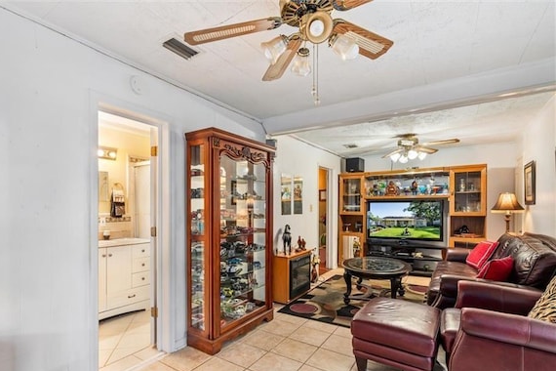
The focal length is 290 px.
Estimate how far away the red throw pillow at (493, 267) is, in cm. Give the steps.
Edge pixels: (481, 268), (512, 268)
True span ≈ 30.2 cm
Span in pixels = 512 - 481 = 31 px
Depth = focal length * true span / span in pixels = 290 * 30.2 / 31 = 282.5 cm
